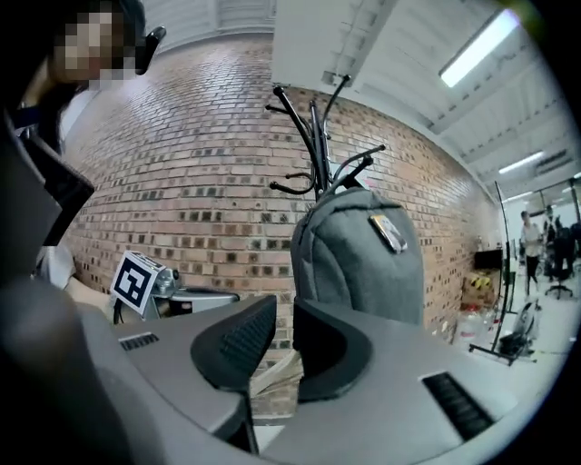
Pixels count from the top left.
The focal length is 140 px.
Depth of pixel [240, 136] from the viewer? Tell me briefly.
It's 66.0 centimeters away.

Depth of the backpack at [363, 255] from the viewer? Tell me briefly.
Approximately 14.2 centimeters.

Give the 3D distance separating the backpack at [363, 255] and pixel [240, 136]. Tell me briefly.
approx 84.0 centimeters

Pixel [391, 244] or pixel [360, 272], farther from camera? Tell me briefly.
Pixel [391, 244] is further away.

ok so pixel [231, 288] and pixel [245, 133], which one is further away from the camera in this shot
Tell me briefly.
Pixel [245, 133] sits farther back.

What depth does the camera see pixel [241, 252] at? Tell me briefly.
I'd estimate 57.6 centimeters.

Calculate the distance from pixel [360, 272] to pixel [241, 252]. Tell me briefly.
Somewhere around 52.8 centimeters.

